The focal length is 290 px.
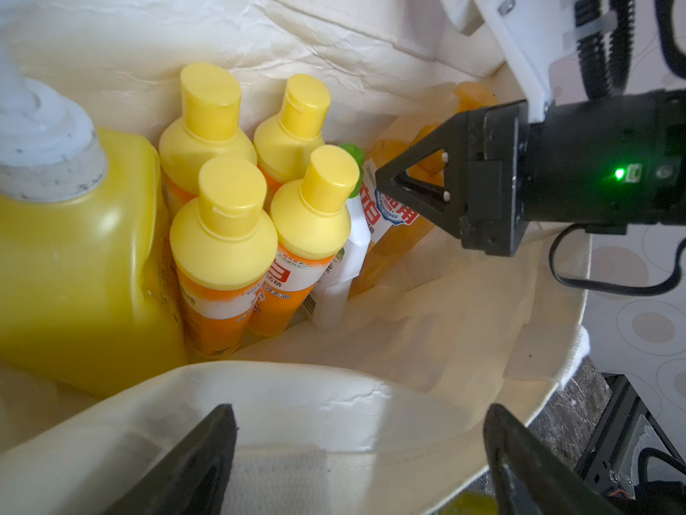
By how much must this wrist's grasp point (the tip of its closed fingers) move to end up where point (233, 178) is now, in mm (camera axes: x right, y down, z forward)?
(-53, -82, 32)

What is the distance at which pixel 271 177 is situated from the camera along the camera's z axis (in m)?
0.198

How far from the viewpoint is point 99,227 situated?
0.121 metres

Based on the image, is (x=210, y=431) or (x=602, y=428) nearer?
(x=210, y=431)

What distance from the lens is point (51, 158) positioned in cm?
9.8

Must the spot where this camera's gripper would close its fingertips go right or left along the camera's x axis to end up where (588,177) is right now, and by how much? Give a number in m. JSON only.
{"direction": "right", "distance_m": 0.104}

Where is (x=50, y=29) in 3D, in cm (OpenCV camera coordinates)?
(-10.6, -7.8, 11.1)

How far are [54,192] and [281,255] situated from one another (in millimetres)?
106

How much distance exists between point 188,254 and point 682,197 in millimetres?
216

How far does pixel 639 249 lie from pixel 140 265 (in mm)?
747

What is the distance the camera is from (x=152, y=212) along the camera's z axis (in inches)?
5.48

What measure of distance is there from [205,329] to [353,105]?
19.4cm

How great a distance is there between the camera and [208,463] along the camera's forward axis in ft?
0.266

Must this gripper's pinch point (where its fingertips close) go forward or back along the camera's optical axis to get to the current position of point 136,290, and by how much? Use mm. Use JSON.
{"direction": "forward", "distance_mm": 37}

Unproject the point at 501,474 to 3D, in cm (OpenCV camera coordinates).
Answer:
(4.7, 6.0, 8.2)

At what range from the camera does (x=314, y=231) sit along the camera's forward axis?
17.3 centimetres

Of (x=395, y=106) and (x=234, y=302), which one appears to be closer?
(x=234, y=302)

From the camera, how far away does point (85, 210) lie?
117 mm

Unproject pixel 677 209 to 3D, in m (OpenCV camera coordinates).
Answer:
(0.137, -0.019, 0.110)

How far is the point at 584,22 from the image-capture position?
123 mm

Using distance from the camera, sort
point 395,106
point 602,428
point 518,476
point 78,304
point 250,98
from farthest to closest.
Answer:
1. point 602,428
2. point 395,106
3. point 250,98
4. point 78,304
5. point 518,476

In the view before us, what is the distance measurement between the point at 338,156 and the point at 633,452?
710 millimetres

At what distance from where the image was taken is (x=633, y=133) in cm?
11.2

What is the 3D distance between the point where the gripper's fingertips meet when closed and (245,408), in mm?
44

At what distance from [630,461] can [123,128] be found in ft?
2.577

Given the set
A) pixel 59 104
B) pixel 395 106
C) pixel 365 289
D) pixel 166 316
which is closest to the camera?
pixel 59 104

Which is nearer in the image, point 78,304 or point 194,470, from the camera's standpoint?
point 194,470
